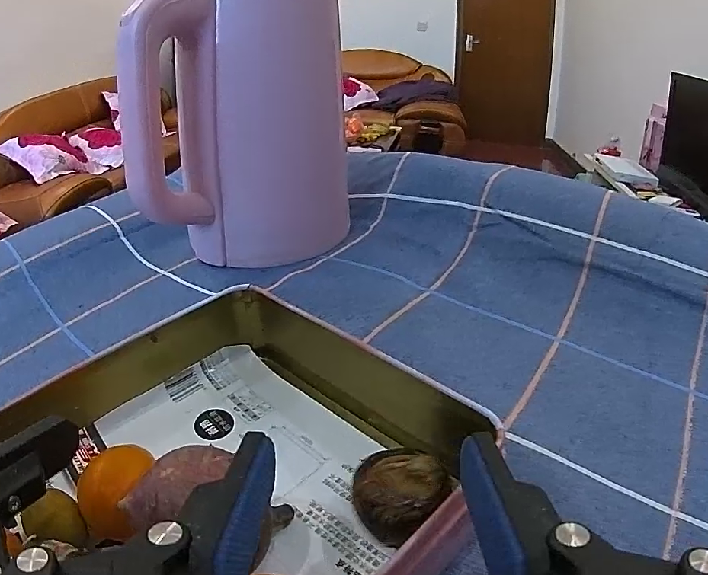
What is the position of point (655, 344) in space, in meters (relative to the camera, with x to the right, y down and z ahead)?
(0.184, 0.032, 0.242)

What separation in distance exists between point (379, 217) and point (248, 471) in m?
0.321

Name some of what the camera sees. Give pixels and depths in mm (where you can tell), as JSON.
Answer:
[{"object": "kettle", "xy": [268, 126], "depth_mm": 302}, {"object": "fruits", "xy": [126, 480]}, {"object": "printed sheet", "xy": [276, 415], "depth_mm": 210}, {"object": "worktop", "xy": [664, 331], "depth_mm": 246}]

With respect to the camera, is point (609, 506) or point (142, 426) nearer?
point (609, 506)

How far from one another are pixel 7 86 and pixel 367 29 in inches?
114.38

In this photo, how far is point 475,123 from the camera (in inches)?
155.70

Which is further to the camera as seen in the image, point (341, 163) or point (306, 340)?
point (341, 163)

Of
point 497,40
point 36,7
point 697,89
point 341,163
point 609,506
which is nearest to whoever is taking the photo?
point 609,506

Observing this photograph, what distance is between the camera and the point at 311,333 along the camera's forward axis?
0.675ft

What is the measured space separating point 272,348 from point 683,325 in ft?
0.825

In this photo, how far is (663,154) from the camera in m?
1.651

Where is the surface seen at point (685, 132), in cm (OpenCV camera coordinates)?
(131.4, -65.2, 145.7)

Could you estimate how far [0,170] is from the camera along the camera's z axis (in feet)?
5.777

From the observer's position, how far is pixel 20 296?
0.952 feet

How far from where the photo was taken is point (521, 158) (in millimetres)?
3542

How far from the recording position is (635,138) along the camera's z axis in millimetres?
2232

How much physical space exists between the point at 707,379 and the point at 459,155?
3131 mm

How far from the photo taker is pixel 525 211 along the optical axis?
0.324 m
